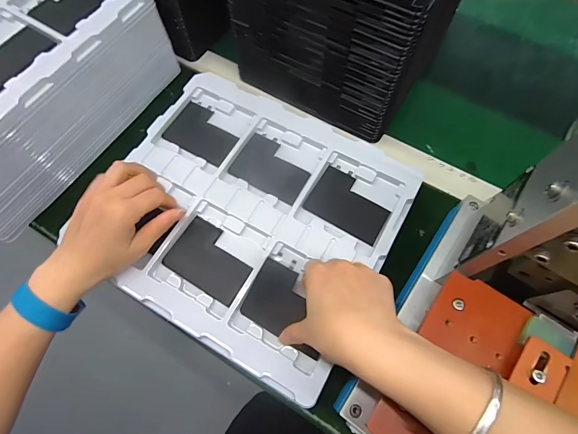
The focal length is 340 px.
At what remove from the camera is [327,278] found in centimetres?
27.6

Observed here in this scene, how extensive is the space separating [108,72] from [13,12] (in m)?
0.120

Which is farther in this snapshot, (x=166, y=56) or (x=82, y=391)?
(x=82, y=391)

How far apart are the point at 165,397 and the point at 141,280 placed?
58.9cm

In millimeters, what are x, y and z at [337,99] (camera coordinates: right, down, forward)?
(60, -146, 422)

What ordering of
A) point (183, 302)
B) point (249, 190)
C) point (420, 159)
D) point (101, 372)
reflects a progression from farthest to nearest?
point (101, 372), point (420, 159), point (249, 190), point (183, 302)

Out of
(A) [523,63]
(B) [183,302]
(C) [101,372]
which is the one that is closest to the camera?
(B) [183,302]

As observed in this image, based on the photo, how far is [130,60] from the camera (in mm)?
417

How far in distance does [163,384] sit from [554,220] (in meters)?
0.859

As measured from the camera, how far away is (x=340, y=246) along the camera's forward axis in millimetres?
363

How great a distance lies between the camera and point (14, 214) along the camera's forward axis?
0.390 metres

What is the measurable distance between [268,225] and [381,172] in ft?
0.478

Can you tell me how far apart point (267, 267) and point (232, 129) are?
0.184 metres

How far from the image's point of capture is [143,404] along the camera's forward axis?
0.772 metres

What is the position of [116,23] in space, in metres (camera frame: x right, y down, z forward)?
(-0.192, -0.215, 0.380)

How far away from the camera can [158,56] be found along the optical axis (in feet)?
1.472

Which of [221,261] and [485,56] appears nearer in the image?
[221,261]

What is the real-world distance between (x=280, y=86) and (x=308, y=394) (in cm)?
37.4

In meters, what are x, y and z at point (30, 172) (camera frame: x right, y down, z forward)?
(-0.290, -0.050, 0.381)

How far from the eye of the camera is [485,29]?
1.794 ft

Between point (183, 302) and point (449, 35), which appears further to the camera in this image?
point (449, 35)

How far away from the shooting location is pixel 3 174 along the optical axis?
35.7cm

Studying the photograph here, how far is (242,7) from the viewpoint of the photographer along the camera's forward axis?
382 mm
